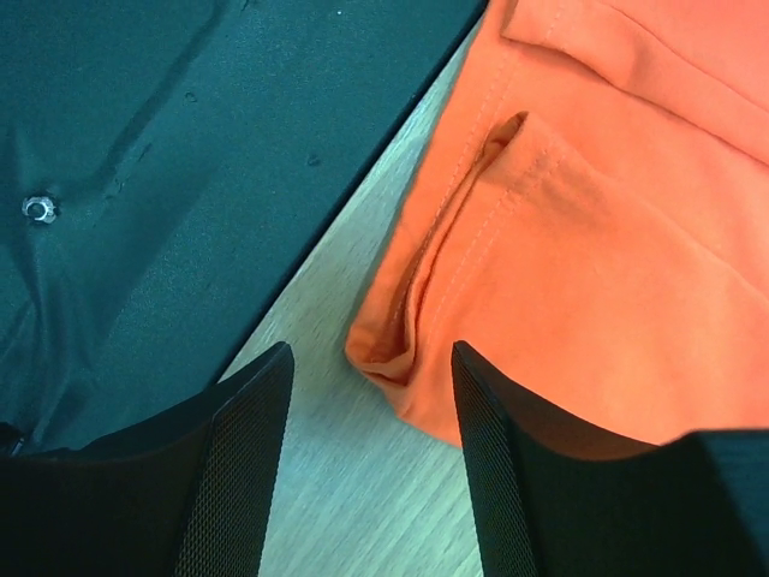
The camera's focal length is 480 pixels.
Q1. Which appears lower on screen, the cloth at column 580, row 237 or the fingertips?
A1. the fingertips

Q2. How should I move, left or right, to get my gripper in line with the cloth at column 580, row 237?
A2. right

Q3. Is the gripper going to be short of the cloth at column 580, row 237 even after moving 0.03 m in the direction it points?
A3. yep

